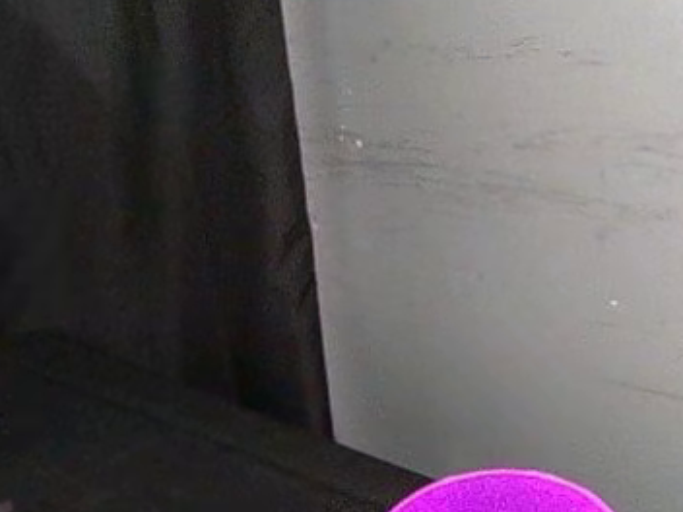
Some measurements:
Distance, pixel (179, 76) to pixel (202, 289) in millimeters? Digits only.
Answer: 257
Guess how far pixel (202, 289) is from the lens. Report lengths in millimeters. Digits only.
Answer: 977
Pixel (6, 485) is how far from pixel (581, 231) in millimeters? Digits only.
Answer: 552
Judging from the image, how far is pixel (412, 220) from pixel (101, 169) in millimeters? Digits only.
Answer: 359
